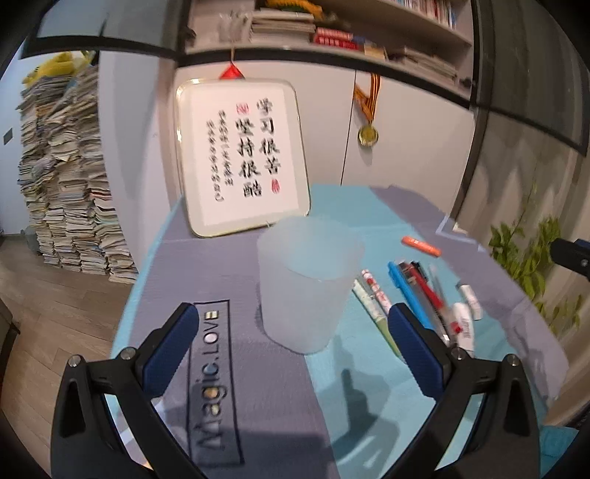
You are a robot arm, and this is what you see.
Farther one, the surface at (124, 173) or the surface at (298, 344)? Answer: The surface at (124, 173) is the more distant one.
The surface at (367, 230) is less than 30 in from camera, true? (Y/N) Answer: Y
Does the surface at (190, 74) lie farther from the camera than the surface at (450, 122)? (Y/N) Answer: N
